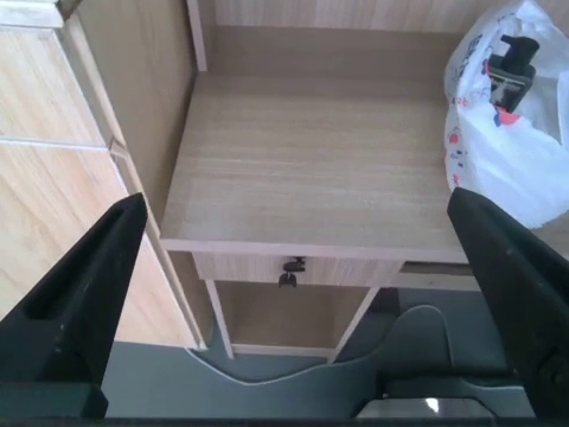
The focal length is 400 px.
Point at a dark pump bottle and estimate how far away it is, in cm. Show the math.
Pixel: (511, 69)
Endpoints: (488, 70), (533, 76)
Size in pixels = √((533 - 488)² + (76 - 70)²) = 45 px
True size ≈ 5.6 cm
Distance = focal length × true size / size in pixels = 400 × 5.6 / 45 = 49.8 cm
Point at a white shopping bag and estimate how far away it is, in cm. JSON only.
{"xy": [537, 158], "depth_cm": 41.8}
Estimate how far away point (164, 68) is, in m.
0.535
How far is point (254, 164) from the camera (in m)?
0.553
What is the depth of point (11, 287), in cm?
81.6
